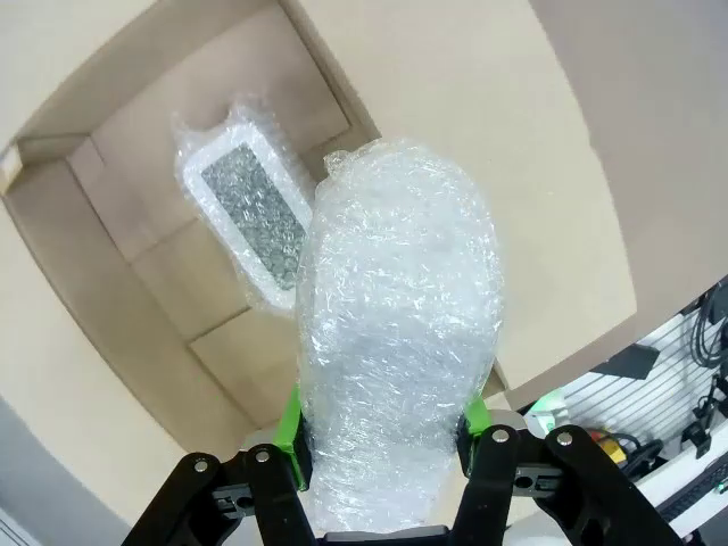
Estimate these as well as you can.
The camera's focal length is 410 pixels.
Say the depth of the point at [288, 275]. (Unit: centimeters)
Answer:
Approximately 30.4 cm
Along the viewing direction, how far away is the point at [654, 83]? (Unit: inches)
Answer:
Approximately 11.9 in
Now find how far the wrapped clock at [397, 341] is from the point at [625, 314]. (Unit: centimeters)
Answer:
Approximately 25.8 cm
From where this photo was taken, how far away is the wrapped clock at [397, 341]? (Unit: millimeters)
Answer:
Approximately 104 mm
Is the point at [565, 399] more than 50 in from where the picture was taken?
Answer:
No
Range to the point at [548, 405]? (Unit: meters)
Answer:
Approximately 0.598 m
